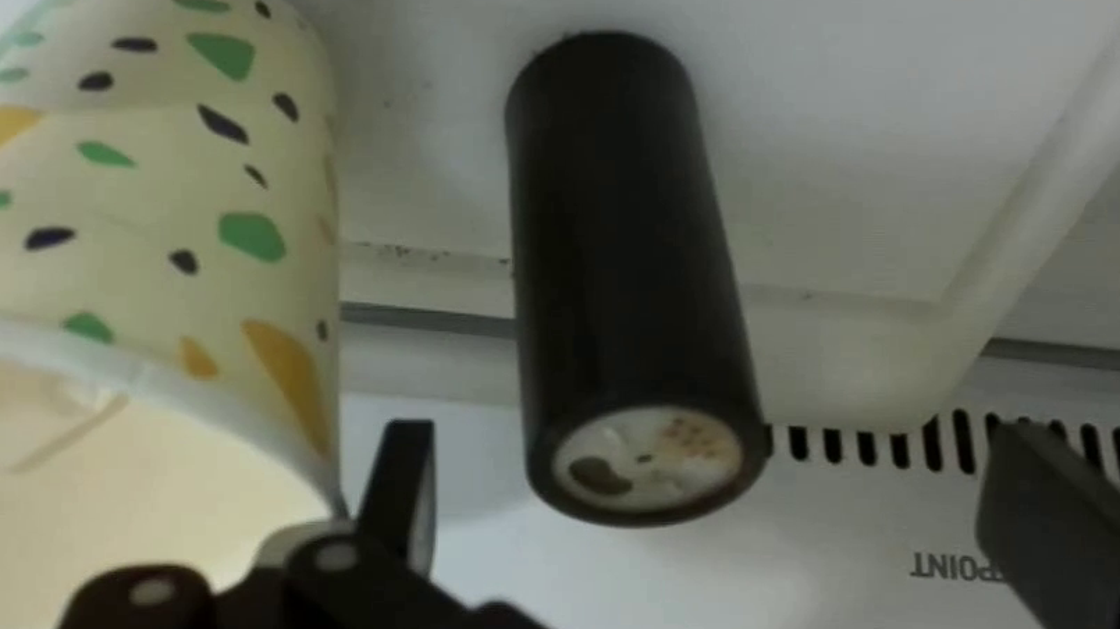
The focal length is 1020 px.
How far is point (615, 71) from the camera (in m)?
0.199
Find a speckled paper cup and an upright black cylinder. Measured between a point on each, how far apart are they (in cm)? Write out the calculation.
Speckled paper cup: pixel (159, 152), depth ≈ 14.5 cm
Upright black cylinder: pixel (632, 249), depth ≈ 16.7 cm
Difference in the image plane ≈ 7.1 cm
Depth difference = 16.7 - 14.5 = 2.2 cm
Distance = √(difference in the image plane² + depth difference²) = √(7.1² + 2.2²) = 7.4 cm
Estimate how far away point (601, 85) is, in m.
0.196
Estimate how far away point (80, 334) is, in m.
0.115
